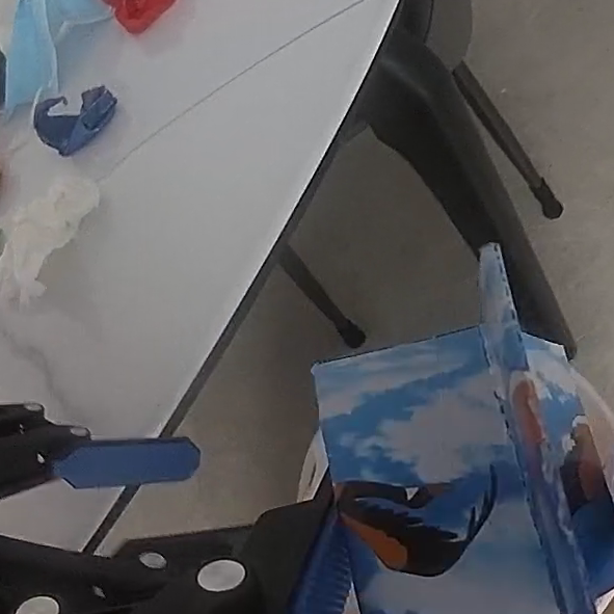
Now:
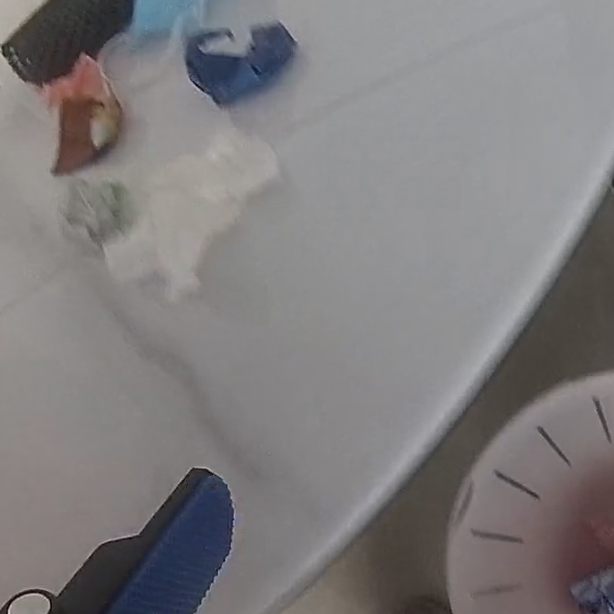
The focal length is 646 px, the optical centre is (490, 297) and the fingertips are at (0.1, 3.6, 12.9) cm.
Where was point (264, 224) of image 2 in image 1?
[96, 243]
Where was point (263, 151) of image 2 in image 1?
[89, 186]
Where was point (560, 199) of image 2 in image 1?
[285, 198]
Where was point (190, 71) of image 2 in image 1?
[38, 131]
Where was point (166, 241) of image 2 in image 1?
[19, 261]
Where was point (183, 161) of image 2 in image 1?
[35, 202]
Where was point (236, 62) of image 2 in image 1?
[74, 121]
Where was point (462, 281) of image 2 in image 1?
[216, 267]
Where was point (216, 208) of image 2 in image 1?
[57, 233]
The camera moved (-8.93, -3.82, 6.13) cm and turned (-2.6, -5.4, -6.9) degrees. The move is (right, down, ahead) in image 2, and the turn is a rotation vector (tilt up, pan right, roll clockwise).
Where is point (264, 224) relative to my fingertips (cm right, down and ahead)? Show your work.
In image 1: (96, 243)
Lens distortion: too large to triangulate
Depth by eye ≈ 26.9 cm
Right of the camera ≈ -9.9 cm
Down from the camera ≈ -3.2 cm
Offset = (right, down, depth) - fingertips = (-9.9, -3.2, 26.9) - (0.1, 3.6, 12.9) = (-10.0, -6.8, 14.0) cm
Would closing now pinch that exact spot? no
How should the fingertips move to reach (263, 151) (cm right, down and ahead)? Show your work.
In image 1: (89, 186)
Lens distortion: too large to triangulate
Depth by eye ≈ 27.3 cm
Right of the camera ≈ -10.2 cm
Down from the camera ≈ -6.6 cm
Offset = (right, down, depth) - fingertips = (-10.2, -6.6, 27.3) - (0.1, 3.6, 12.9) = (-10.3, -10.2, 14.4) cm
Would closing now pinch that exact spot? no
